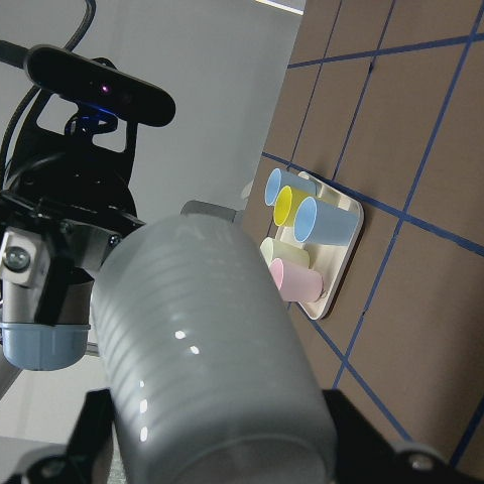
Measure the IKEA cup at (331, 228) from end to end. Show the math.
Physical span ~ 9.8 cm
Edges: (295, 216), (352, 235)
Span in the image = sqrt((352 - 295)**2 + (235 - 216)**2) = 60 px
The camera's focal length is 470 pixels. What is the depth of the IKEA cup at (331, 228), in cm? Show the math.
Depth = focal length * physical span / span in the image = 470 * 9.8 / 60 = 76.8 cm
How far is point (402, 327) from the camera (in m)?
0.61
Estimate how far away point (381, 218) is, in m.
0.70
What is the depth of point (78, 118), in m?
0.26
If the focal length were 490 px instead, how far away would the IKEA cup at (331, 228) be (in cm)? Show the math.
Depth = focal length * physical span / span in the image = 490 * 9.8 / 60 = 80.0 cm
